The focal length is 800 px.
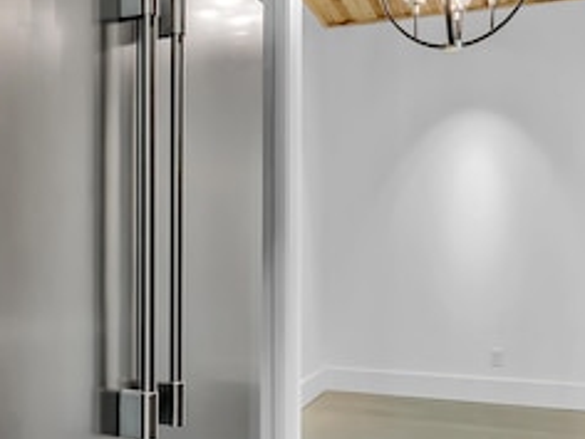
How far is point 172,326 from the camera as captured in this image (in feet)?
5.26

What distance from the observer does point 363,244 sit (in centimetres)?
642

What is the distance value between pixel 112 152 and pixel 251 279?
35.6 inches

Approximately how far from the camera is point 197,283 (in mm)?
1833

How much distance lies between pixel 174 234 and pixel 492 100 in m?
5.02

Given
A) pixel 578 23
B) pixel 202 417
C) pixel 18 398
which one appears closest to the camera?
pixel 18 398

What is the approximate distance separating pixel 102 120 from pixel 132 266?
0.28 m

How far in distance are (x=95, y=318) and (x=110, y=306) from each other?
0.17 feet

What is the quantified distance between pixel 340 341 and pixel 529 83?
2303 mm

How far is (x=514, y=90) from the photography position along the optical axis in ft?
20.5

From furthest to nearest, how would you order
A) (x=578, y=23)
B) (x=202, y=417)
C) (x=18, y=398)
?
(x=578, y=23) > (x=202, y=417) > (x=18, y=398)

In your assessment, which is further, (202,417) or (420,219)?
(420,219)

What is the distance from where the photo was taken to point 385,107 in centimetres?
641

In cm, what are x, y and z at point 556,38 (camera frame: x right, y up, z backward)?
(179, 126, -622)

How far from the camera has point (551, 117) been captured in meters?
6.18

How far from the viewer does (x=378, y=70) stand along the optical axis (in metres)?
6.44

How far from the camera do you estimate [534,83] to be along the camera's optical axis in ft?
20.4

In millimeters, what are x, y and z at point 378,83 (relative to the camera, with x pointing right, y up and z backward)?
(603, 1026, -6430)

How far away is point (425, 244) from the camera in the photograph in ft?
20.7

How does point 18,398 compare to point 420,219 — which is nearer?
point 18,398

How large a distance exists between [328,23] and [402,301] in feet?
7.19

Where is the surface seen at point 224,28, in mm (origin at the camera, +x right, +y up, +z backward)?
(-179, 473, -2035)

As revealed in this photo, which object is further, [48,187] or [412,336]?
[412,336]
